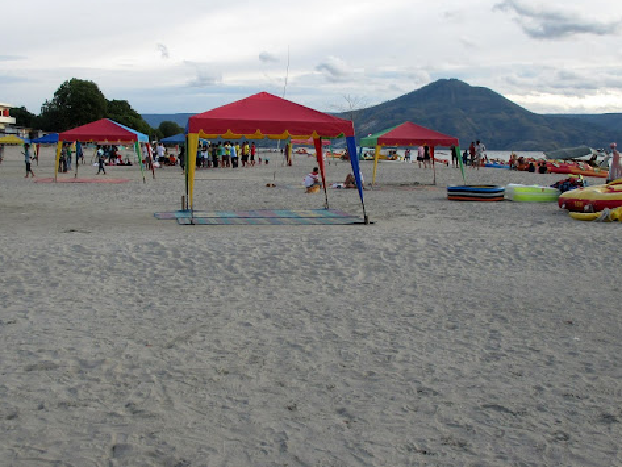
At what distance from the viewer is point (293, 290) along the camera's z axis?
6490 millimetres

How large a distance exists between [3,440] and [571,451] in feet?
9.56

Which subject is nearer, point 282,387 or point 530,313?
point 282,387

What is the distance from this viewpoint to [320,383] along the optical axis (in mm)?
4124

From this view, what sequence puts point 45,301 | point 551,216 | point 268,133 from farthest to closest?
point 551,216, point 268,133, point 45,301

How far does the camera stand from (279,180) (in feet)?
77.7

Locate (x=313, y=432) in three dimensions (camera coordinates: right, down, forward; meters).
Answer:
(0.01, 1.07, 3.43)

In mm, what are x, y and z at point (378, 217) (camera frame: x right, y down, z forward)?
(1304, -306, 12562)

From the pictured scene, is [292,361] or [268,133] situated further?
[268,133]

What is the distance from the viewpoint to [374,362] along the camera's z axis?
453 centimetres

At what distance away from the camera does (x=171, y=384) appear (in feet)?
13.2

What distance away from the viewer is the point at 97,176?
996 inches

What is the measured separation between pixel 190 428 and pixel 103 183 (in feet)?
62.6

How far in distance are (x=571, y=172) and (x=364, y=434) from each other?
99.3 ft

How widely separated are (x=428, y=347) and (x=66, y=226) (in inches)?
295

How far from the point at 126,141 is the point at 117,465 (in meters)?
19.5

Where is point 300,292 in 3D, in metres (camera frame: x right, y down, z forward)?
(-0.11, 0.60, 6.40)

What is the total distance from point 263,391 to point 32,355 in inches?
68.4

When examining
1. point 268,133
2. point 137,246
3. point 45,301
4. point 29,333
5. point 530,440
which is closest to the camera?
point 530,440

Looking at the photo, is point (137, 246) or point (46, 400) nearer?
point (46, 400)

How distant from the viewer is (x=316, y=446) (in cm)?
327

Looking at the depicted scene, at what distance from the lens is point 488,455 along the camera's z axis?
127 inches

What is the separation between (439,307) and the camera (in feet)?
19.7
